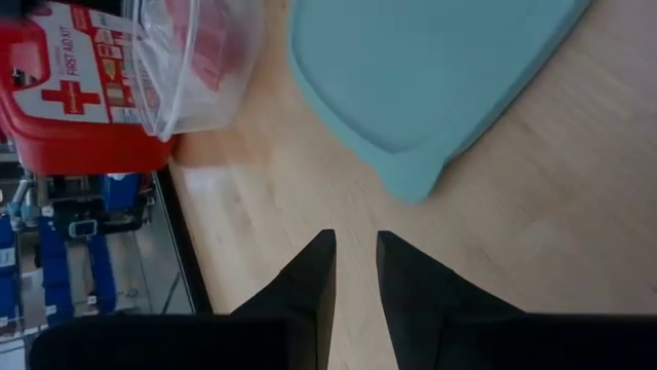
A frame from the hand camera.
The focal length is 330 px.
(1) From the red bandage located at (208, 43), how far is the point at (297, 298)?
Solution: roughly 25.0 centimetres
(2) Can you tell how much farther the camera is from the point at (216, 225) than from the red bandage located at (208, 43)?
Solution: roughly 11.5 centimetres
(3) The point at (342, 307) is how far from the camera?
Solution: roughly 21.6 centimetres
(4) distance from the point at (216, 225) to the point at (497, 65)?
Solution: roughly 32.3 centimetres
